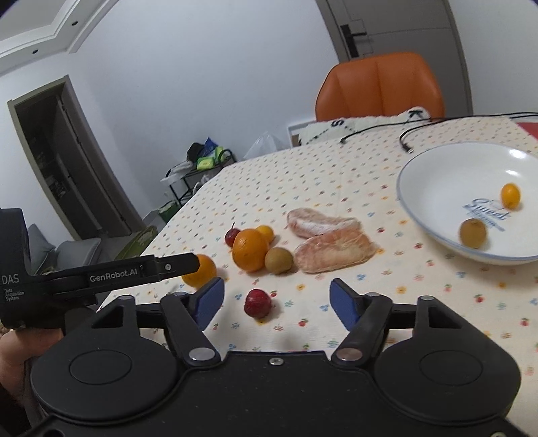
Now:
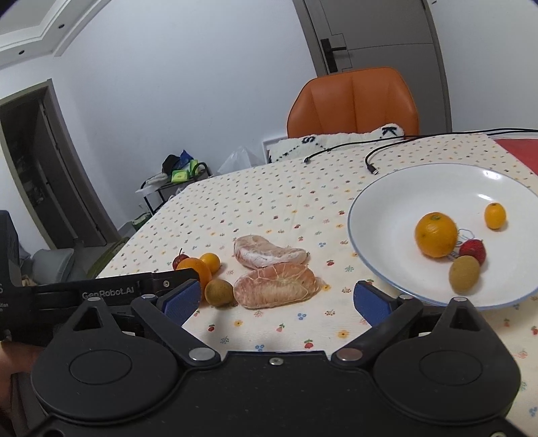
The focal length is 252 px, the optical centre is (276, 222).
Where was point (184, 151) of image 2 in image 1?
[208, 139]
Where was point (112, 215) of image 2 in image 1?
[136, 205]
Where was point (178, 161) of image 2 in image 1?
[203, 149]
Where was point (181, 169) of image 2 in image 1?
[206, 156]
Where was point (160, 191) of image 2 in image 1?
[185, 178]
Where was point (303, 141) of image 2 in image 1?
[332, 125]
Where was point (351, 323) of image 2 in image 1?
[408, 280]
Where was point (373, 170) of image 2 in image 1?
[408, 149]
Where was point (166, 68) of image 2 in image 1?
[187, 58]
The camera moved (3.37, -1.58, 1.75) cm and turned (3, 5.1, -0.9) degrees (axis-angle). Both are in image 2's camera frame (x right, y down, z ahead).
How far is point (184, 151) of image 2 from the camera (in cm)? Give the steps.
In image 1: (208, 139)
Lens distortion: too large to triangulate
Depth ≈ 182.8 cm
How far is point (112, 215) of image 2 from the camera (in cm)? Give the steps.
In image 1: (136, 205)
Lens distortion: too large to triangulate
Depth ≈ 235.2 cm
